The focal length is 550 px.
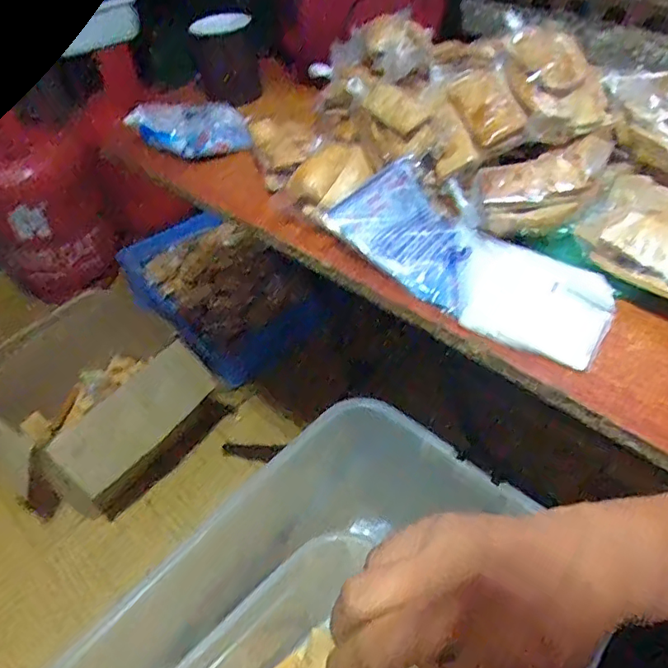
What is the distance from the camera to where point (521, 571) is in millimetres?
219

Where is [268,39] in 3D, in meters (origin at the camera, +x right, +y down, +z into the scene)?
(-0.100, -0.450, 0.841)

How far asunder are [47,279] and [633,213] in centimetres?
141.9

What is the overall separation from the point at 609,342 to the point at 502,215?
0.455ft

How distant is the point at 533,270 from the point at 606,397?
4.87 inches

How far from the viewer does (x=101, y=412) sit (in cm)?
98.1

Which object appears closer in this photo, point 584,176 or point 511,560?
point 511,560

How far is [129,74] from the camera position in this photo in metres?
1.29

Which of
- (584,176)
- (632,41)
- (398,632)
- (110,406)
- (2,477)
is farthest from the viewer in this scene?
(2,477)

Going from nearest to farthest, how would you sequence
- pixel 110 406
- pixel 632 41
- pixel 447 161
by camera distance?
pixel 447 161 < pixel 632 41 < pixel 110 406

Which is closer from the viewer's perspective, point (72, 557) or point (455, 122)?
point (455, 122)

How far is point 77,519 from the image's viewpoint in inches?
42.70

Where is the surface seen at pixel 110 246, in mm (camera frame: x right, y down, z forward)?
(-582, -227, 1438)

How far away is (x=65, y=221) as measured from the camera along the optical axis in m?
1.39

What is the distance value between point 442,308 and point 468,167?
0.15m

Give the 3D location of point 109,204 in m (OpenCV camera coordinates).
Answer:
(-0.570, -0.327, 1.398)

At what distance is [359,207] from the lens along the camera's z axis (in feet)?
1.60

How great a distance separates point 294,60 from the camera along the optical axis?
0.84 m

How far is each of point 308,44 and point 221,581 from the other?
0.74 meters

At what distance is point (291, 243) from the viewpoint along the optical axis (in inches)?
20.64

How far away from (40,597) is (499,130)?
1.09 m

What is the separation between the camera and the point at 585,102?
495 mm
